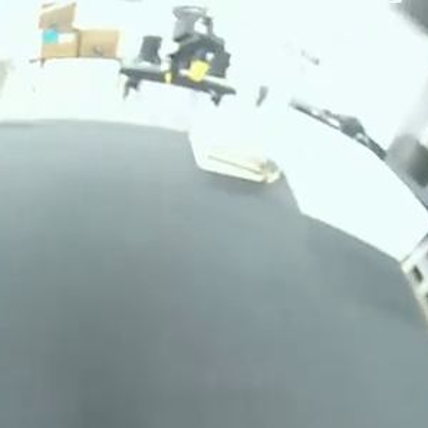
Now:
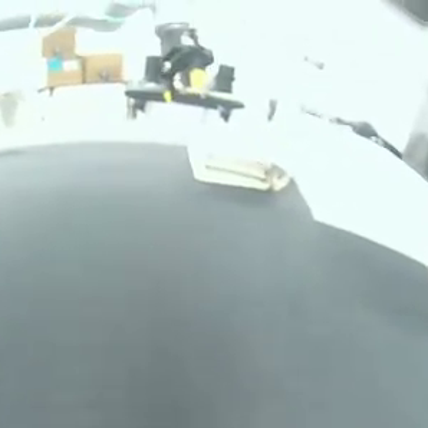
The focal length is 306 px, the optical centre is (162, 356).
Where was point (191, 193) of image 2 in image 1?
[188, 179]
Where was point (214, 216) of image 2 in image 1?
[215, 204]
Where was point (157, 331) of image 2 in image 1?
[175, 303]
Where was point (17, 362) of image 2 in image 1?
[54, 327]
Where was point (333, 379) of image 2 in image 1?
[316, 351]
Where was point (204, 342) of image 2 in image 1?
[214, 314]
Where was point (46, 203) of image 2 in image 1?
[59, 180]
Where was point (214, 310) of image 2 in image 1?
[220, 288]
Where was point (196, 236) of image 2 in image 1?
[200, 221]
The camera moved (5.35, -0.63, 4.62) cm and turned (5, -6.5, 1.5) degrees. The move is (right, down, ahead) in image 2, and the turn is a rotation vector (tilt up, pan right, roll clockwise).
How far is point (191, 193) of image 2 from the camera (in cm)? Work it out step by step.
Same point in image 1: (188, 179)
Lens distortion: too large to triangulate
Estimated depth ≈ 43.3 cm
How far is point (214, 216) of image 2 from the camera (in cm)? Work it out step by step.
Same point in image 1: (215, 204)
Lens distortion: too large to triangulate
Estimated depth ≈ 39.8 cm
